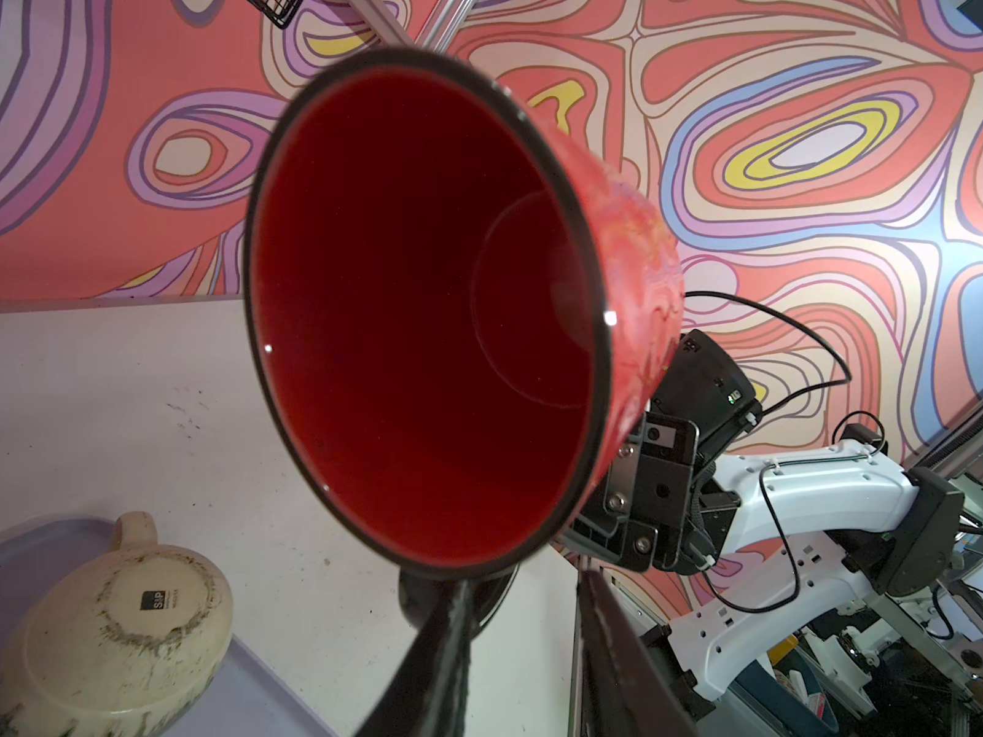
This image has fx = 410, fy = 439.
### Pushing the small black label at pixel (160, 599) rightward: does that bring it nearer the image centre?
Yes.

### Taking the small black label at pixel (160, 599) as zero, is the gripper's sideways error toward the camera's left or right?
Right.

